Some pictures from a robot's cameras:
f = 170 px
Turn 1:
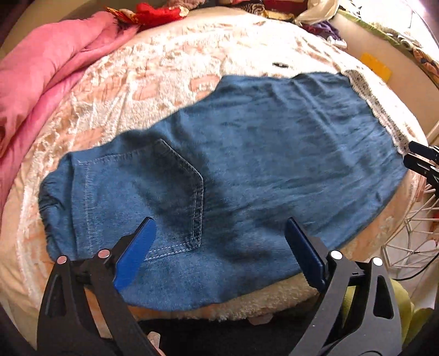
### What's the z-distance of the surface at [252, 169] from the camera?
15.0 cm

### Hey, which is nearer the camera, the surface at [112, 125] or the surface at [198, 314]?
the surface at [198, 314]

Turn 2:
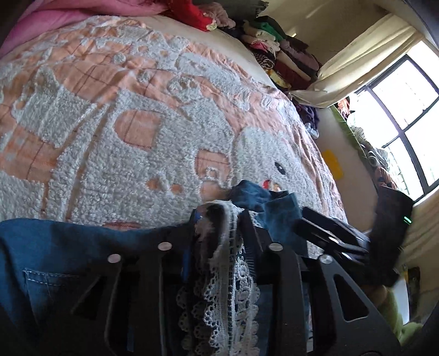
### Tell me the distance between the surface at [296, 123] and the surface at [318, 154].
13.7 cm

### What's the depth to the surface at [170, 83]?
21.5 cm

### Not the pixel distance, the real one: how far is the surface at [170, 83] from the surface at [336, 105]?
204.4 cm

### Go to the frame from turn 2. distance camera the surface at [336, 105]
149.7 cm

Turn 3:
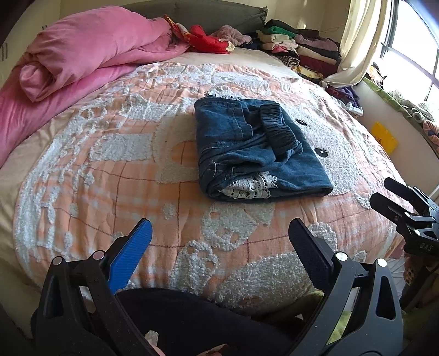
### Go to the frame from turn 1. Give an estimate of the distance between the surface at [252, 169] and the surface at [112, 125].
19.6 cm

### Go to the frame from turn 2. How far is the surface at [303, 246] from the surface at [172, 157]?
18.8 cm

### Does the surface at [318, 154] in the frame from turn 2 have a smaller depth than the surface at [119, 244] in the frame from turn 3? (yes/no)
no

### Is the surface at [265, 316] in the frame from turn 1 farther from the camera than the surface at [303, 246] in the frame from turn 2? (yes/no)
no

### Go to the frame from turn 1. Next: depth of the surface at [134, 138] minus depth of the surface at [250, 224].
2.3 cm

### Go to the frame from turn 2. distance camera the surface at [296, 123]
54.9 cm

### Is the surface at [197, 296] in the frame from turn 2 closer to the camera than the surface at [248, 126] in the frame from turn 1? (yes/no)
yes

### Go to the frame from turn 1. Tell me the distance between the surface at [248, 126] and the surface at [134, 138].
11.6 cm

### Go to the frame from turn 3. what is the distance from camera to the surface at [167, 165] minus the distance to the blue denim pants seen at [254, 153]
4.1 cm

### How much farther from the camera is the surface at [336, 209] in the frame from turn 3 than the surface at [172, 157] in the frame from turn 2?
5.1 cm

